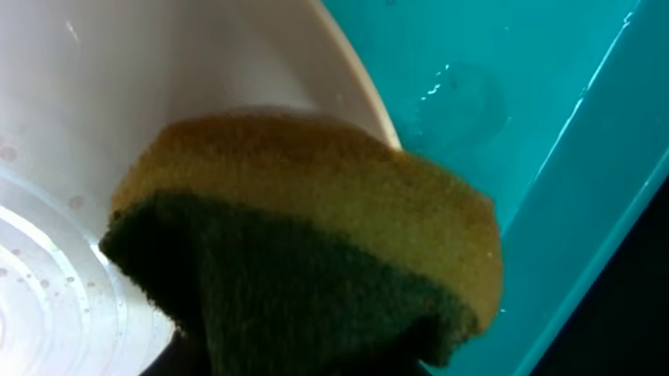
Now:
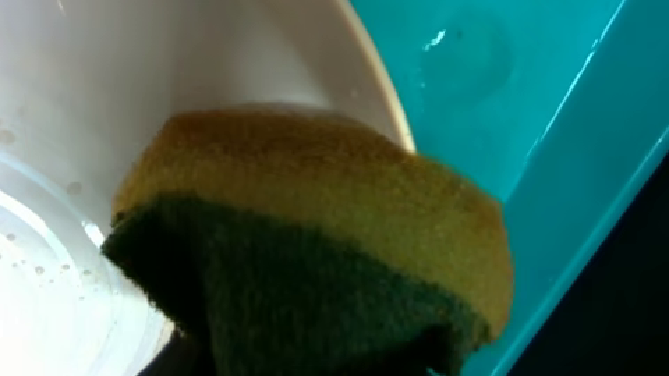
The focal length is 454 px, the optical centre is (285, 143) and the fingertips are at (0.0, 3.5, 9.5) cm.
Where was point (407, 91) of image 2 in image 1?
[407, 137]
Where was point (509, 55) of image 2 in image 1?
[503, 104]
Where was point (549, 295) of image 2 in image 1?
[545, 332]
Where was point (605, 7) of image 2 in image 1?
[591, 59]
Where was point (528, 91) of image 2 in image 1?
[521, 136]
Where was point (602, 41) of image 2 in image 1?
[590, 89]
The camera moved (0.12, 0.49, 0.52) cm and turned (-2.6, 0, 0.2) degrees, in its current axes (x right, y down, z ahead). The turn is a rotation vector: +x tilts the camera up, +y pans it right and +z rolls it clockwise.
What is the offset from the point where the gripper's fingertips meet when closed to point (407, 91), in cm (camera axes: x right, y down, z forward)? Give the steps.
Match in image 1: (407, 137)
Lens distortion: small
Without the rotation = (407, 137) rotated by (2.6, 0, -0.2) degrees = (407, 116)
Parallax in y = 116 - 91 = 25 px
Pixels from centre = 116 - 143 = -27 px
Depth = (focal length * move down - pixels from centre * move ahead) / parallax = (454 * 0.49 - (-27) * 0.52) / 25 = (222.46 - (-14.04)) / 25 = 236.5 / 25 = 9.5 cm
Right of the camera = (x - centre x) * depth / focal length = (407 - 285) * 9.5 / 454 = 2.6 cm
Down from the camera = (y - centre y) * depth / focal length = (91 - 143) * 9.5 / 454 = -1.1 cm
From the fingertips = (right, down, depth) - fingertips = (2.6, -1.1, 9.5) - (0.0, 3.5, 9.5) = (2.6, -4.6, 0.0) cm
Would closing now pinch that exact spot? no
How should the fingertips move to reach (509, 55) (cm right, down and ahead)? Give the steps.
Match in image 1: (503, 104)
Lens distortion: small
Without the rotation = (503, 104) rotated by (2.6, 0, -0.2) degrees = (504, 82)
Parallax in y = 82 - 55 = 27 px
Pixels from centre = 82 - 143 = -61 px
Depth = (focal length * move down - pixels from centre * move ahead) / parallax = (454 * 0.49 - (-61) * 0.52) / 27 = (222.46 - (-31.72)) / 27 = 254.18 / 27 = 9.4 cm
Right of the camera = (x - centre x) * depth / focal length = (509 - 285) * 9.4 / 454 = 4.6 cm
Down from the camera = (y - centre y) * depth / focal length = (55 - 143) * 9.4 / 454 = -1.8 cm
From the fingertips = (right, down, depth) - fingertips = (4.6, -1.8, 9.4) - (0.0, 3.5, 9.5) = (4.6, -5.3, -0.1) cm
Would closing now pinch that exact spot? no
